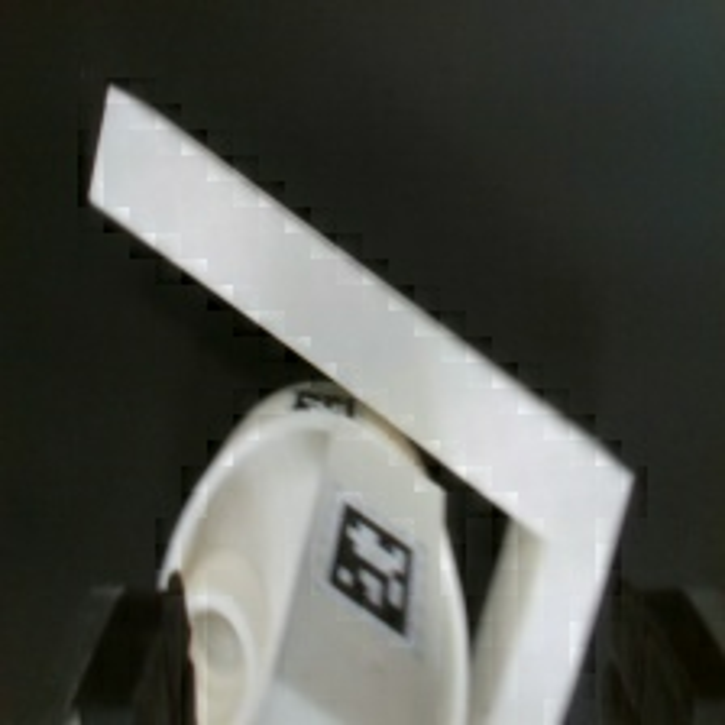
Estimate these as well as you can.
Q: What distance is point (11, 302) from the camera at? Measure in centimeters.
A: 18.5 centimeters.
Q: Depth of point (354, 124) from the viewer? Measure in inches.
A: I'd estimate 7.1 inches.
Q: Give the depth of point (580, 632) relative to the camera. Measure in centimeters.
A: The depth is 16.4 centimeters.
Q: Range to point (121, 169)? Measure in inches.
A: It's 6.0 inches away.
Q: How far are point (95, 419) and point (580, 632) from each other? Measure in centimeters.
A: The distance is about 17.4 centimeters.
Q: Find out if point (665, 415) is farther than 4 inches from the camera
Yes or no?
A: Yes
